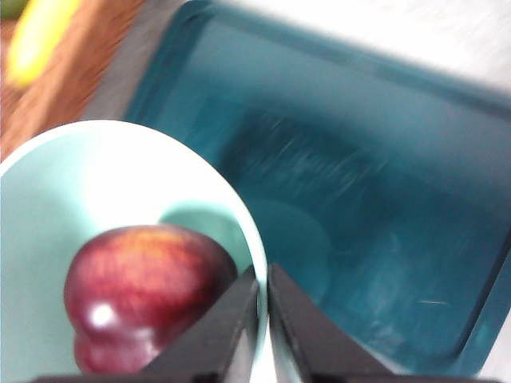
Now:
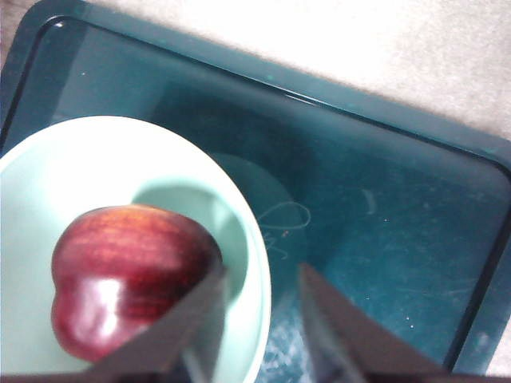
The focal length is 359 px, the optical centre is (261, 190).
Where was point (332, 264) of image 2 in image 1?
[395, 205]
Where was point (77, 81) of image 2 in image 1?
[204, 68]
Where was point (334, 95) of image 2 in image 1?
[402, 79]
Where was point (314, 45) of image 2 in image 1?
[388, 44]
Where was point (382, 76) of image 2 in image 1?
[440, 67]
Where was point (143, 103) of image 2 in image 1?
[253, 84]
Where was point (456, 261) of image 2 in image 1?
[495, 205]
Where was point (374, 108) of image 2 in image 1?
[433, 89]
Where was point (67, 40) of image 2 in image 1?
[199, 38]
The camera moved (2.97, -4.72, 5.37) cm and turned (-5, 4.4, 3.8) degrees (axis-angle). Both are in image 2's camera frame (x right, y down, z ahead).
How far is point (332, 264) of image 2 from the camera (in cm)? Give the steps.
Same point in image 1: (395, 205)
Lens distortion: small
Without the rotation = (395, 205) rotated by (5, -4.4, -3.8) degrees = (364, 166)
Disparity in y = 166 - 264 = -98 px
Pixels from centre = 166 - 190 = -24 px
Depth = (focal length * move down - pixels from centre * move ahead) / disparity = (359 * (-4.72) - (-24) * 5.37) / (-98) = (-1694.48 - (-128.88)) / (-98) = -1565.6 / (-98) = 16.0 cm
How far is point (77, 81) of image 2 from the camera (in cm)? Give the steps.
Same point in image 1: (204, 68)
Lens distortion: small
Without the rotation = (204, 68) rotated by (5, -4.4, -3.8) degrees = (163, 35)
Disparity in x = 163 - 77 = 86 px
Pixels from centre = 163 - 261 = -98 px
Depth = (focal length * move right - pixels from centre * move ahead) / disparity = (359 * 2.97 - (-98) * 5.37) / 86 = (1066.23 - (-526.26)) / 86 = 1592.49 / 86 = 18.5 cm
